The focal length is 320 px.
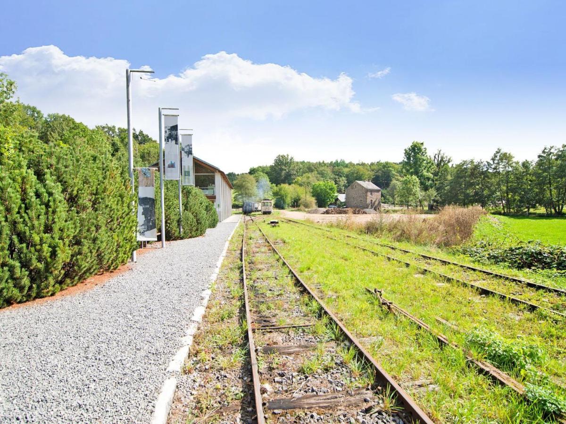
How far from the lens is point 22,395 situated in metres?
3.00

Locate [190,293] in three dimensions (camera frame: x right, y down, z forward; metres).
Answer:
(-1.93, 1.71, 6.61)

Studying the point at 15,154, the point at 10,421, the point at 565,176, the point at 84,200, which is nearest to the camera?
the point at 10,421

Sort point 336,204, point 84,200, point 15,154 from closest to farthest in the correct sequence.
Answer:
point 15,154
point 84,200
point 336,204

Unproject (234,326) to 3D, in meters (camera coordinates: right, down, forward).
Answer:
(-0.74, 1.77, 4.85)

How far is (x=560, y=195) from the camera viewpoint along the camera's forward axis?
4100 centimetres

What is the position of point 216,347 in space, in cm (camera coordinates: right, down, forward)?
(-88, 180, 418)

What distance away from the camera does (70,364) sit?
3596 mm

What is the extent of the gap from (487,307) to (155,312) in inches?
228

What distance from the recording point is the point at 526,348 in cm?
373

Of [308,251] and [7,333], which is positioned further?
[308,251]

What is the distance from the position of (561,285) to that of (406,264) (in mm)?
3396

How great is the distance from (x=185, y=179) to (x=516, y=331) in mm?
15085

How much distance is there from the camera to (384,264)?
9273mm

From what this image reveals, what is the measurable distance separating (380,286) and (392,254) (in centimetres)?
434

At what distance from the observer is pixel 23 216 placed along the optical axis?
18.3 ft

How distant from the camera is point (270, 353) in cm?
401

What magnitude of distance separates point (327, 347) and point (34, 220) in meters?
5.52

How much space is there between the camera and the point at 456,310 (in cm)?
538

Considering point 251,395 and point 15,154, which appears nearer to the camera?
point 251,395

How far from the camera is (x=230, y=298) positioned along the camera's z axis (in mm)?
6340

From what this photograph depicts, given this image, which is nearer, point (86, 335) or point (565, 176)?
point (86, 335)

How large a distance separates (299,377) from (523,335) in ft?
10.7
